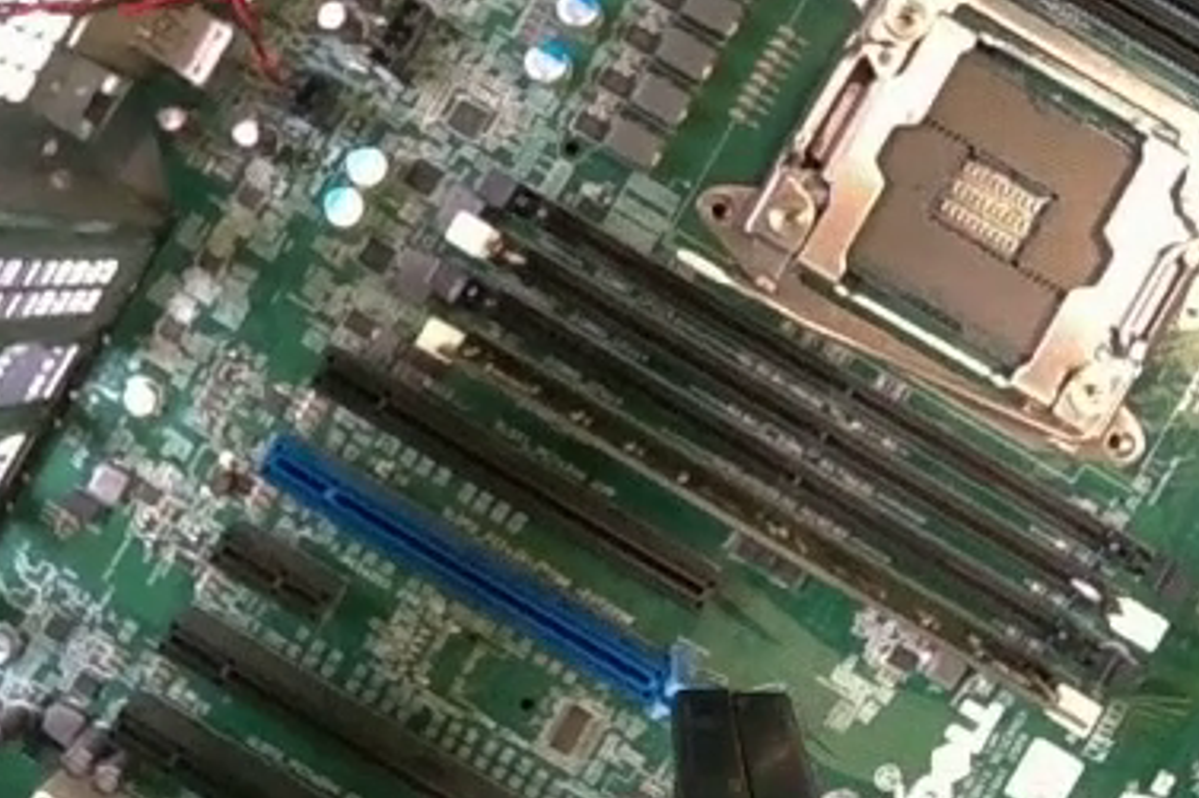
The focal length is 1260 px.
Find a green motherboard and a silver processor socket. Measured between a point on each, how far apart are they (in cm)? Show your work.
Green motherboard: pixel (561, 103), depth ≈ 25.8 cm
Silver processor socket: pixel (997, 198), depth ≈ 25.5 cm
Offset in the image plane ≈ 9.1 cm
Depth offset = 25.8 - 25.5 = 0.3 cm
Straight-line distance = √(offset in the image plane² + depth offset²) = √(9.1² + 0.3²) = 9.1 cm
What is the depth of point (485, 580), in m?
0.25
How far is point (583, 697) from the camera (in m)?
0.26
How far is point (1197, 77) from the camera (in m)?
0.26
